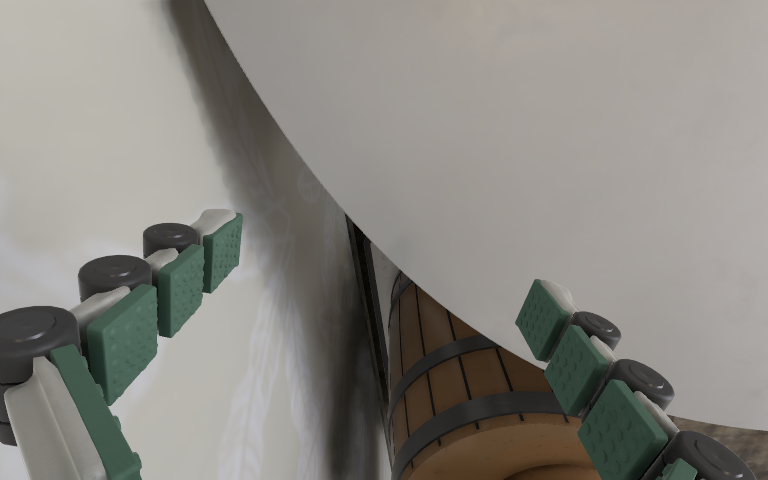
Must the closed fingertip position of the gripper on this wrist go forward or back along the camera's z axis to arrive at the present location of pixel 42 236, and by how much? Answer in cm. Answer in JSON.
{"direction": "forward", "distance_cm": 2.7}

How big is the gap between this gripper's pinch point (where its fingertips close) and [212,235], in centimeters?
6.5

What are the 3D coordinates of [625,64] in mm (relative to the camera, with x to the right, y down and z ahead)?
(192, -140, 295)

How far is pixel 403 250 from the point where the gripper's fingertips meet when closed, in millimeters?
216

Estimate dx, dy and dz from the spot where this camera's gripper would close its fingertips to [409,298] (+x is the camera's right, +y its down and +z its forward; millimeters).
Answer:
(55, 117, 668)

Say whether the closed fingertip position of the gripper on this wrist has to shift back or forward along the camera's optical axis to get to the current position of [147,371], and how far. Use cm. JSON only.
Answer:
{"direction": "forward", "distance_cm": 8.4}

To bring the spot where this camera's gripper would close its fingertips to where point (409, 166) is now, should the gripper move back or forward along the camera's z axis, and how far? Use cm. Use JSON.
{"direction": "forward", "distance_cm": 18.2}

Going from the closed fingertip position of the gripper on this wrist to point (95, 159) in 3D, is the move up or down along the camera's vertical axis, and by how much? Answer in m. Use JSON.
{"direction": "up", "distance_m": 0.058}

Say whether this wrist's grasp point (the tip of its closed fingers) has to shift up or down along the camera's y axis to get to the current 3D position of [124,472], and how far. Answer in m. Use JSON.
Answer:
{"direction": "down", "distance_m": 0.021}

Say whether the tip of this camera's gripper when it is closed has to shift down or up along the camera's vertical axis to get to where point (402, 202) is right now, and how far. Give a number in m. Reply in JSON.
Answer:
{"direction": "up", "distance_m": 0.047}

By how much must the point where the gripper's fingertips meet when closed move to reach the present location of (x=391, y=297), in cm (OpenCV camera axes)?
(1.9, 14.6, 86.9)

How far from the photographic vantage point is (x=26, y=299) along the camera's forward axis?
165mm

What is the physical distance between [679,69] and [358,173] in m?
0.27

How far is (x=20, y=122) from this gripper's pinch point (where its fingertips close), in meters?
0.18

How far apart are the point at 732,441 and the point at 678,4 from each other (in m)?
2.00

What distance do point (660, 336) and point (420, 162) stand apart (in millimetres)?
328

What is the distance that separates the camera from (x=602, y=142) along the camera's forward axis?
1.050ft

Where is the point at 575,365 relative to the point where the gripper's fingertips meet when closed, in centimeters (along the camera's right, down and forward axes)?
(5.8, 2.6, -3.5)

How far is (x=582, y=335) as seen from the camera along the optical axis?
117 mm

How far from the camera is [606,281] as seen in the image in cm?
37.6
